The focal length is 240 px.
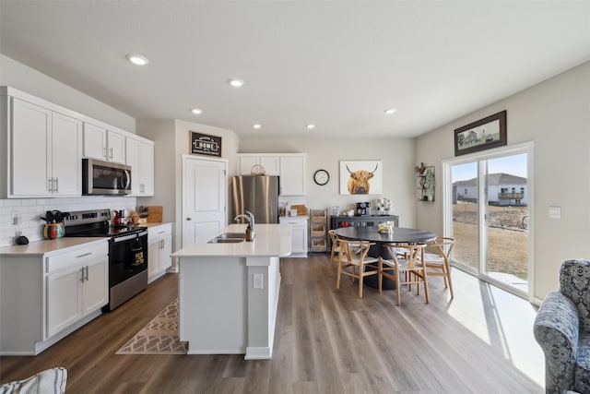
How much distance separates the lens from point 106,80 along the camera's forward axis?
9.07ft

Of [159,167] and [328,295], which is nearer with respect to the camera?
[328,295]

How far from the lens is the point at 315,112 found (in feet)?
12.6

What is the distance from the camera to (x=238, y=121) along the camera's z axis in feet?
14.1

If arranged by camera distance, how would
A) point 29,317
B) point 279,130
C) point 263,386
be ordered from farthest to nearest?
point 279,130
point 29,317
point 263,386

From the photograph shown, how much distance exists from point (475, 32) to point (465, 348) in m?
2.67

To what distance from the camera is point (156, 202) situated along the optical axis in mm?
4188

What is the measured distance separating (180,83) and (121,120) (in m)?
1.76

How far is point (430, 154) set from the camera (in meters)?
5.14

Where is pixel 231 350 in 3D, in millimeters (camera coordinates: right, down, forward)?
(-549, 1330, 2086)

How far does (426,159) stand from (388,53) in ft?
12.1

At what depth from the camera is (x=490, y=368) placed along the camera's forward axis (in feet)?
6.18

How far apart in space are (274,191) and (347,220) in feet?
5.63

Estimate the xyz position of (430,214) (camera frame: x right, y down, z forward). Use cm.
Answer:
(290, 37, 512)

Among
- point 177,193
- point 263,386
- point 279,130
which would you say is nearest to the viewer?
point 263,386

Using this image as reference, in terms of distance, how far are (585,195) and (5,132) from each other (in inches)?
216

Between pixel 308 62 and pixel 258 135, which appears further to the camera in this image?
pixel 258 135

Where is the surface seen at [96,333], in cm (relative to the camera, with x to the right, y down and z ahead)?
(-197, 135, 238)

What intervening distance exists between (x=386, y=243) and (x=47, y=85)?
14.5 feet

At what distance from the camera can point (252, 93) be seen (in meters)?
3.12

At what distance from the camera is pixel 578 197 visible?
247 cm

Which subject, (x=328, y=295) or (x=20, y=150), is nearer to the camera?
(x=20, y=150)

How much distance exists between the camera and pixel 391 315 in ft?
8.93
